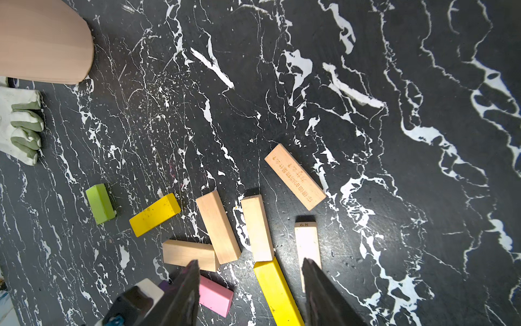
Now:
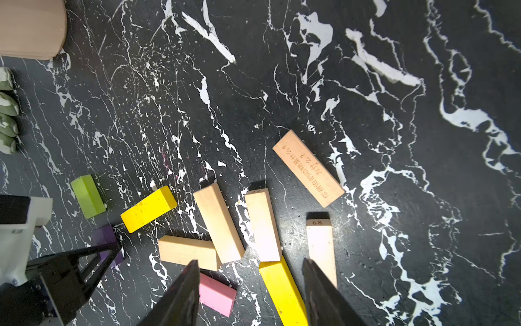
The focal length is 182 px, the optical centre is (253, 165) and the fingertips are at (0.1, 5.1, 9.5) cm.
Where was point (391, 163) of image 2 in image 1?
[365, 171]
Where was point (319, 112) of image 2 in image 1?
[303, 129]
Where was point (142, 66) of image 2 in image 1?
[155, 90]
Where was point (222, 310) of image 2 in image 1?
[220, 311]
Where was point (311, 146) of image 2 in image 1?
[297, 157]
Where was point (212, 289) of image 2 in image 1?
[211, 290]
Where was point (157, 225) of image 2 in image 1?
[161, 230]
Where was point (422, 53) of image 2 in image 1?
[383, 82]
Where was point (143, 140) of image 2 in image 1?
[152, 152]
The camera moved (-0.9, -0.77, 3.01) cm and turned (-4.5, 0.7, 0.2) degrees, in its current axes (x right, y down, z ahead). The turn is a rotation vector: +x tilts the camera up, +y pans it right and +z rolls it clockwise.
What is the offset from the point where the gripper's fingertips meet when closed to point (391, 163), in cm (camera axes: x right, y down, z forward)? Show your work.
Match in image 1: (365, 171)
Lens distortion: small
Corrected for the turn = (365, 171) rotated by (4.5, -0.7, -0.2) degrees = (362, 156)
Disparity in x = 362 - 391 = -29 px
Pixels from centre = 362 - 253 = 109 px
Depth = (focal length * move right - pixels from centre * move ahead) / disparity = (182 * (-0.9) - 109 * 3.01) / (-29) = (-163.8 - 328.09) / (-29) = -491.89 / (-29) = 17.0 cm
Right of the camera = (x - centre x) * depth / focal length = (391 - 253) * 17.0 / 182 = 12.9 cm
Down from the camera = (y - centre y) * depth / focal length = (163 - 165) * 17.0 / 182 = -0.2 cm
From the fingertips = (right, down, depth) - fingertips = (12.9, -0.2, 17.0) - (0.1, 5.1, 9.5) = (12.8, -5.3, 7.5) cm
Between the fingers? no
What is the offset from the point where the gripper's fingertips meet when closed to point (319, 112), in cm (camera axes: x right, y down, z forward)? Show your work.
Match in image 1: (303, 129)
Lens distortion: small
Corrected for the turn = (303, 129) rotated by (4.5, -0.7, -0.2) degrees = (301, 114)
Disparity in x = 301 - 319 = -18 px
Pixels from centre = 301 - 253 = 48 px
Depth = (focal length * move right - pixels from centre * move ahead) / disparity = (182 * (-0.9) - 48 * 3.01) / (-18) = (-163.8 - 144.48) / (-18) = -308.28 / (-18) = 17.1 cm
Right of the camera ≈ 6.2 cm
Down from the camera ≈ -4.6 cm
From the fingertips = (right, down, depth) - fingertips = (6.2, -4.6, 17.1) - (0.1, 5.1, 9.5) = (6.1, -9.7, 7.6) cm
Between the fingers? no
